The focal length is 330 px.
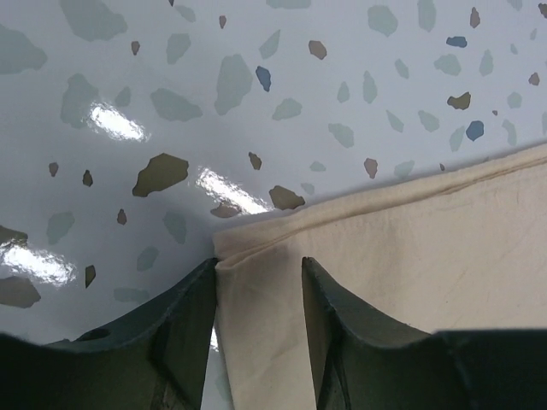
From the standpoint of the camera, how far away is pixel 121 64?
13.0 centimetres

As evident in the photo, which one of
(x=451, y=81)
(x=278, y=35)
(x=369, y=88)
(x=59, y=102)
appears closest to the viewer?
(x=59, y=102)

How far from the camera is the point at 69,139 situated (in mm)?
126

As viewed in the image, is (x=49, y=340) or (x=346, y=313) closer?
(x=346, y=313)

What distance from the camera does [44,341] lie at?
13.0 cm

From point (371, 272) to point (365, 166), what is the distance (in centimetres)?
6.0

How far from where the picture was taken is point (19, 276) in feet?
0.41

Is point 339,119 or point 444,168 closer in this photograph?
point 339,119

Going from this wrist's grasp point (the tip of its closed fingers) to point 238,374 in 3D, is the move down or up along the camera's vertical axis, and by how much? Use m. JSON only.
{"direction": "down", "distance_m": 0.058}

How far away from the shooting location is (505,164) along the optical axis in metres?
0.22

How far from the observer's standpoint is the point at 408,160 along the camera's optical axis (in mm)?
189

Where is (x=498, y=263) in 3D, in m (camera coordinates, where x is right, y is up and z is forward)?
(0.153, -0.039, 0.229)

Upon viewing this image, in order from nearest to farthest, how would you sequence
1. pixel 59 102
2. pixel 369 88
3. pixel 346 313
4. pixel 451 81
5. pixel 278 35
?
pixel 346 313
pixel 59 102
pixel 278 35
pixel 369 88
pixel 451 81

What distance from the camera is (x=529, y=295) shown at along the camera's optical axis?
0.25 meters

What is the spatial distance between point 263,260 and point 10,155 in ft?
0.36

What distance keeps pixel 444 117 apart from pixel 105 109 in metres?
0.18

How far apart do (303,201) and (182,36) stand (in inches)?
3.57

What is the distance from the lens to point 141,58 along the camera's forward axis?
13.2 cm

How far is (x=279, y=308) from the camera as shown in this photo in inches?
6.62

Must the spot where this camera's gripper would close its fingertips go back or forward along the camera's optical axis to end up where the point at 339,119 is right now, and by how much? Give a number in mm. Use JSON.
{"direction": "forward", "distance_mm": 21}

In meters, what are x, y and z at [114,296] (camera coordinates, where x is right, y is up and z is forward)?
(-0.069, -0.037, 0.138)

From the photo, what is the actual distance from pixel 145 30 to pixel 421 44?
0.14m

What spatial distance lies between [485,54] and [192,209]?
0.20 metres

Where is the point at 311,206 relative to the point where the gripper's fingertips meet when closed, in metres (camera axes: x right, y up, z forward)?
(0.024, 0.025, 0.020)

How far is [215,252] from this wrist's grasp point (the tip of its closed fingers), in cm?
2.2

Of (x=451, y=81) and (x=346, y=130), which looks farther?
(x=451, y=81)

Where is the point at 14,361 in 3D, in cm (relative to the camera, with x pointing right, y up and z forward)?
(-2.8, -1.6, 3.5)
